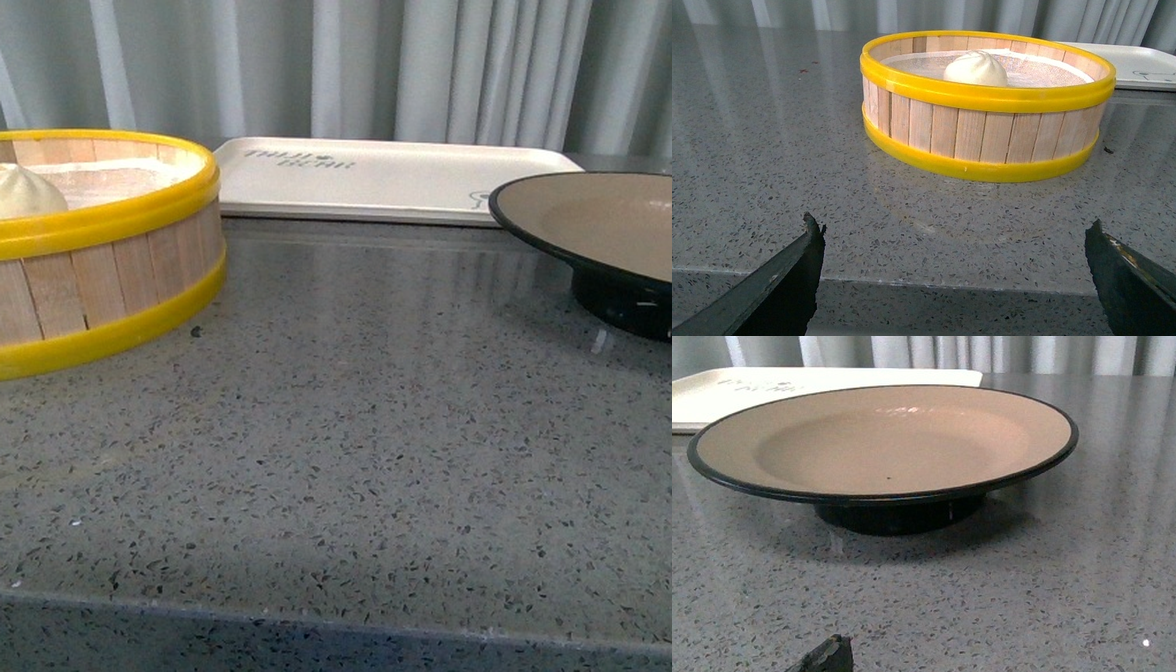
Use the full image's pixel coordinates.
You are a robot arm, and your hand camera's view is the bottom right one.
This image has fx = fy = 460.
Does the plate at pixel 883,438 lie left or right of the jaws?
left

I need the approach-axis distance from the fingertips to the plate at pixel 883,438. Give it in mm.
259

